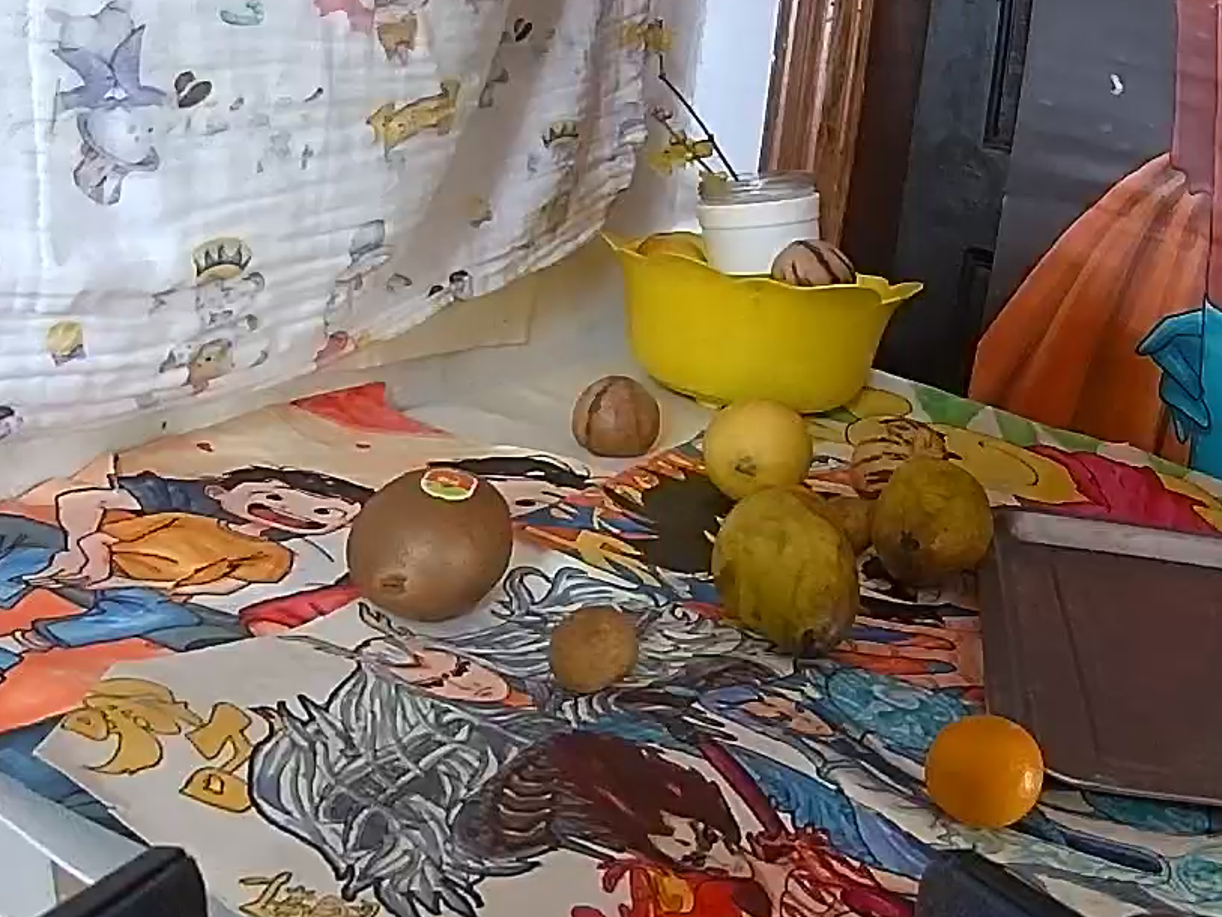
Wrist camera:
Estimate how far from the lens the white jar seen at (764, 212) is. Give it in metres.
0.678
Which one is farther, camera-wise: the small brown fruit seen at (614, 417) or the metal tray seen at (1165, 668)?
small brown fruit
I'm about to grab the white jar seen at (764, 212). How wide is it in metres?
0.077
